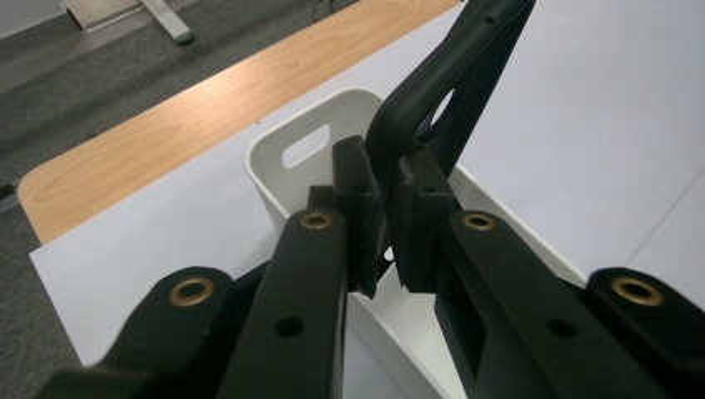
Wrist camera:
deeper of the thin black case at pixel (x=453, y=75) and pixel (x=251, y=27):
pixel (x=251, y=27)
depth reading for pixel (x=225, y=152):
31.9 centimetres
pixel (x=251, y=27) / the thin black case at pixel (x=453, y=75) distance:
156.2 centimetres
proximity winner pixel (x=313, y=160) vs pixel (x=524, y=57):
pixel (x=313, y=160)
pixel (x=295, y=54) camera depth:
41.3 centimetres
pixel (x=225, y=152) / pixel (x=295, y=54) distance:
16.3 centimetres
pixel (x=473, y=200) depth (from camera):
20.8 centimetres
